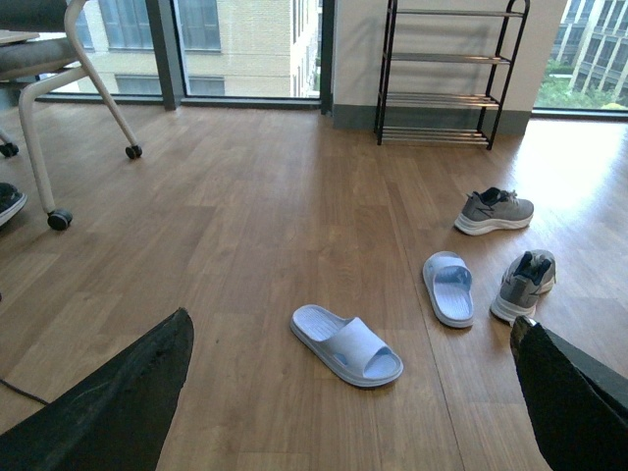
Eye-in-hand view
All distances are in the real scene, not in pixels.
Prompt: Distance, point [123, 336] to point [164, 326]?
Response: Roughly 29.7 in in a straight line.

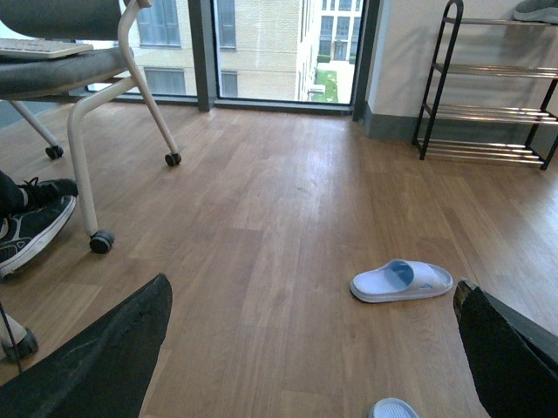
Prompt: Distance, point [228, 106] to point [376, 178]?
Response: Roughly 46.1 in in a straight line.

